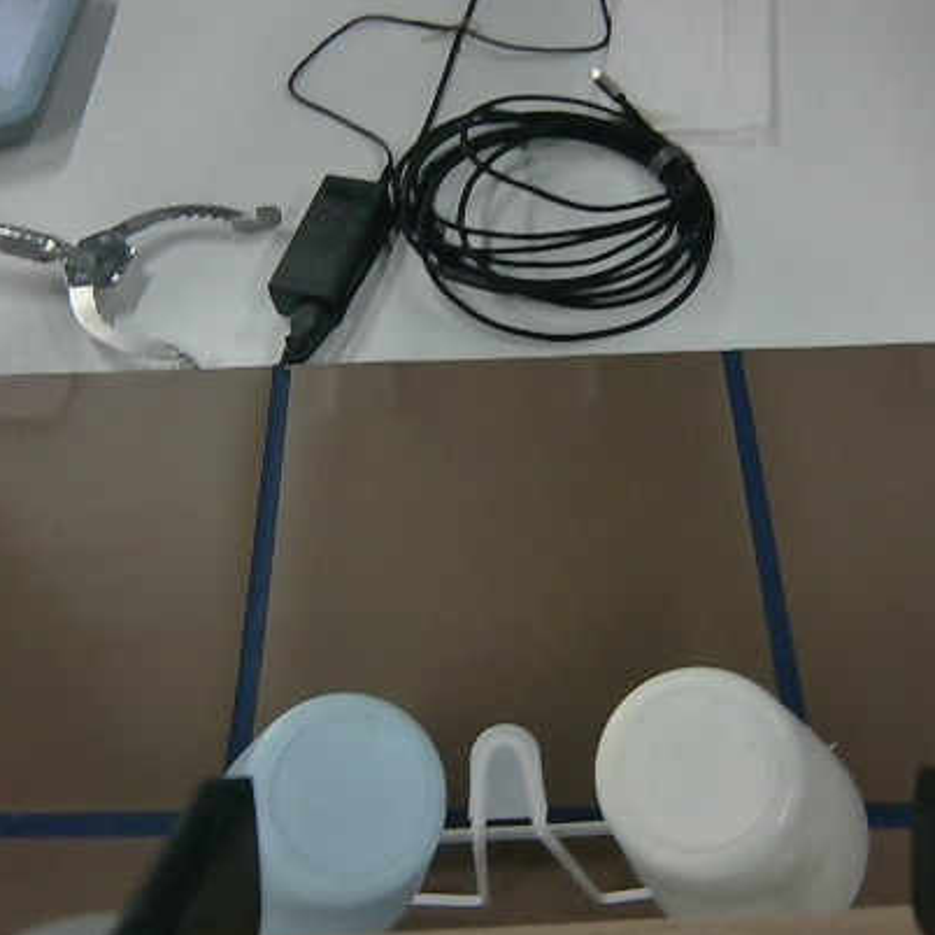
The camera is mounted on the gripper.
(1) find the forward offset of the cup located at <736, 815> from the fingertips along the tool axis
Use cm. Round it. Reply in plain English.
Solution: In the pointing direction, the distance still to close between the jaws and the cup located at <736, 815> is 12 centimetres.
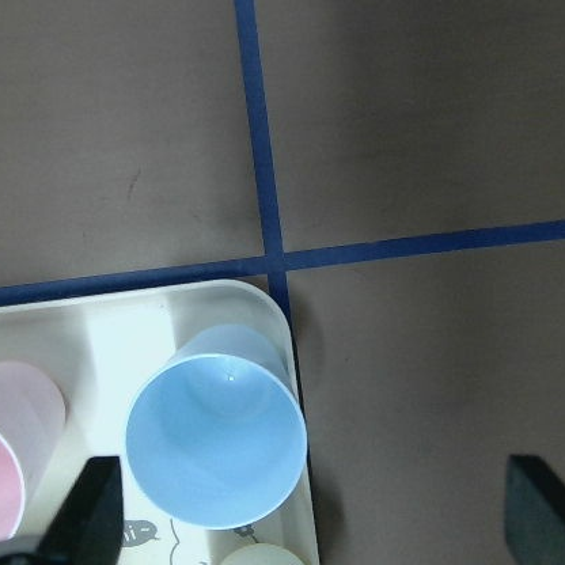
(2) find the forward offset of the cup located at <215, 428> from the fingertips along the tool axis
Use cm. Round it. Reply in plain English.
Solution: In the pointing direction, the distance still to close between the jaws and the cup located at <215, 428> is 17 centimetres.
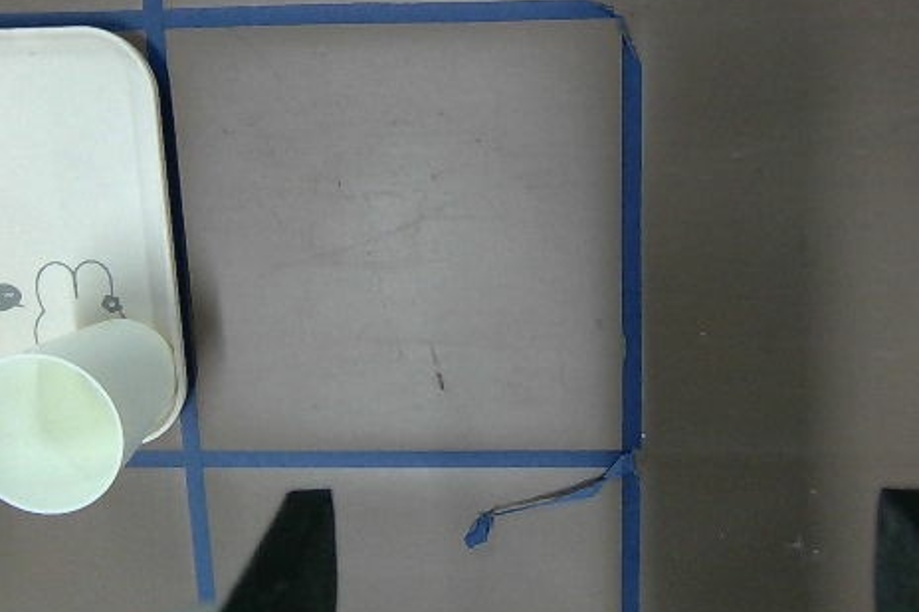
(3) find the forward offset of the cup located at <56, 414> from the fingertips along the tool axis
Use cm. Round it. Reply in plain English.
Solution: In the pointing direction, the distance still to close between the jaws and the cup located at <56, 414> is 30 centimetres.
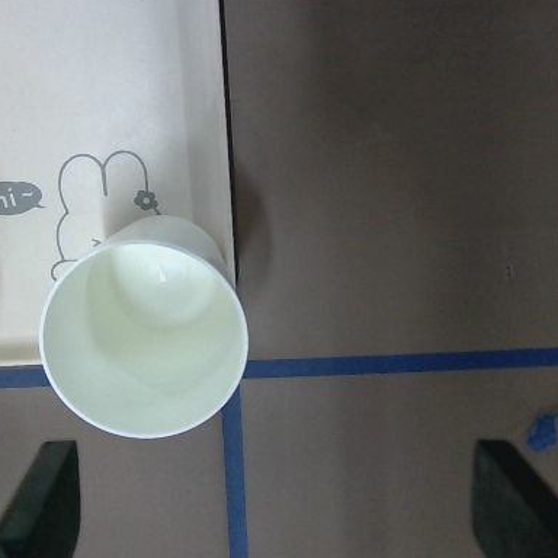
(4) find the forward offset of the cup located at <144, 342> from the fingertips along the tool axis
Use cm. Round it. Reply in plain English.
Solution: In the pointing direction, the distance still to close between the jaws and the cup located at <144, 342> is 15 centimetres.
